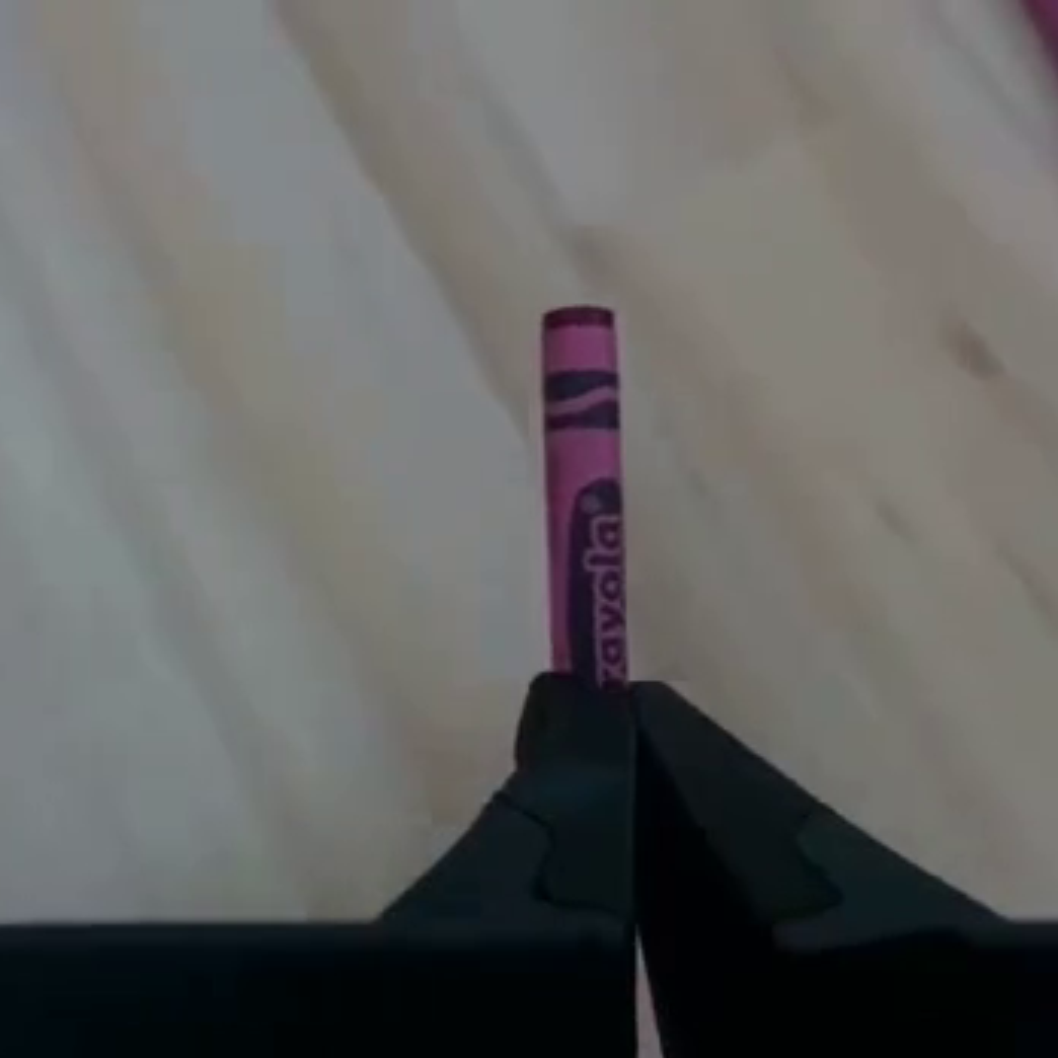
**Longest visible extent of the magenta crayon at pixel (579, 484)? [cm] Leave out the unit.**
4.0

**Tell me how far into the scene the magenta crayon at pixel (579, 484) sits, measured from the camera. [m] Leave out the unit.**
0.108

